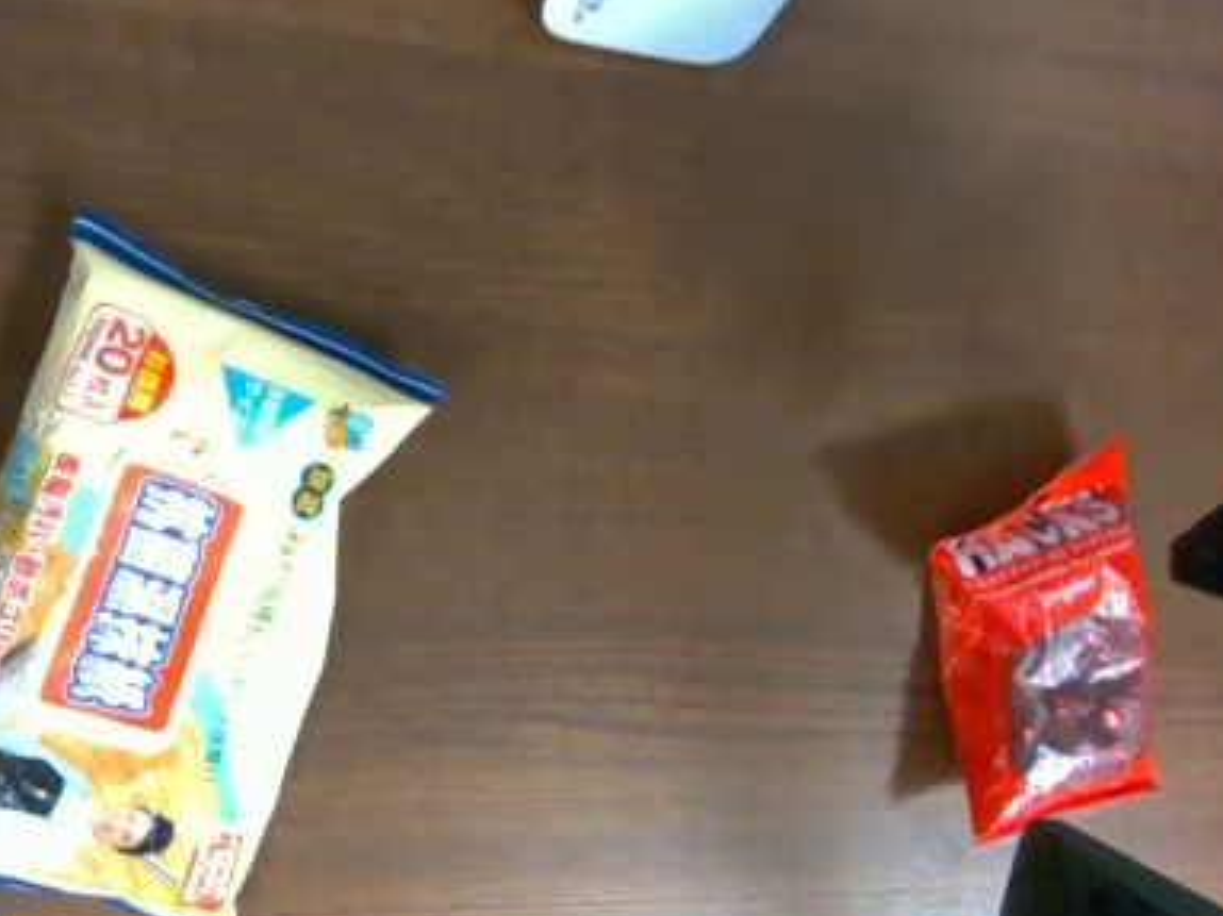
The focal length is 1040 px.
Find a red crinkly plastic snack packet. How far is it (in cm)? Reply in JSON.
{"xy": [1036, 579], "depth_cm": 42.6}
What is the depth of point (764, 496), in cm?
44.0
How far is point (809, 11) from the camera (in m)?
0.45
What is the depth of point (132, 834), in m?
0.35
